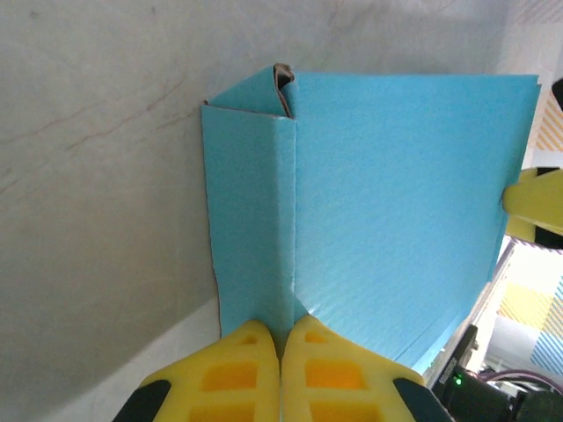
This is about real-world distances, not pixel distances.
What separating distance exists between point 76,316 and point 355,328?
8.3 centimetres

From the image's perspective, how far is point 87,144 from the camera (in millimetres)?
65

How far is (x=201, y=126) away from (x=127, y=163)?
0.76 inches

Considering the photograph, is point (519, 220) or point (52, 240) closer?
point (52, 240)

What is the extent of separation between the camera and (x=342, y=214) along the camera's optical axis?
9.1cm

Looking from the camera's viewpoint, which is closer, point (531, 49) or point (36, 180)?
point (36, 180)

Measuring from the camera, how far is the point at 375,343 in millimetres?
132

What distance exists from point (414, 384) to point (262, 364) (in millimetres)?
29

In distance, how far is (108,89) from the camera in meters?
0.07

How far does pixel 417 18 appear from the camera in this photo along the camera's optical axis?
0.14 metres

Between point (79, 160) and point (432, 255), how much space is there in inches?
5.35

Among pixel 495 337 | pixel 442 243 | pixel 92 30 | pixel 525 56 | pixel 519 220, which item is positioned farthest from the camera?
pixel 495 337

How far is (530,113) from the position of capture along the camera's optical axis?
0.19m

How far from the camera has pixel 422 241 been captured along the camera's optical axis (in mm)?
135

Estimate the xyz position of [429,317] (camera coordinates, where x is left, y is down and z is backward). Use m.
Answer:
(-0.076, 0.053, -0.171)

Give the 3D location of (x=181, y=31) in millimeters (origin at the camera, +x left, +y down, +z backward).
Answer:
(20, -38, -72)

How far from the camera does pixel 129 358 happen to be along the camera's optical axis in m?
0.09

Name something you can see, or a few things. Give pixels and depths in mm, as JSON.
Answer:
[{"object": "paper box", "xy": [405, 192], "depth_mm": 113}]
